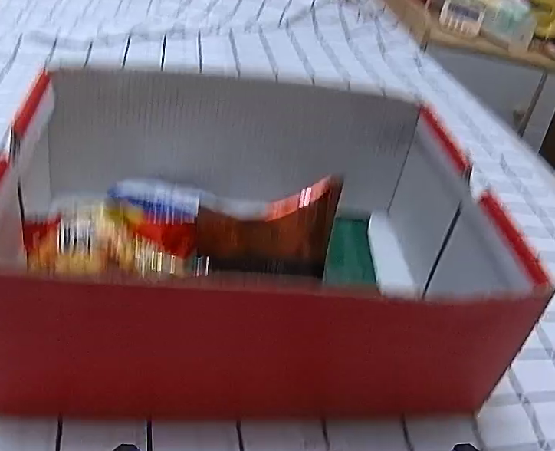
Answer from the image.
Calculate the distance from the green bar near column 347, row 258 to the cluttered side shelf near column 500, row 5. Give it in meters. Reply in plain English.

My estimate is 0.821 meters.

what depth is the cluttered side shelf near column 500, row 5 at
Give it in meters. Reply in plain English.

About 0.980 meters.

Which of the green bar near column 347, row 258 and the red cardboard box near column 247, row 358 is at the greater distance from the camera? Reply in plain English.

The green bar is the farther one.

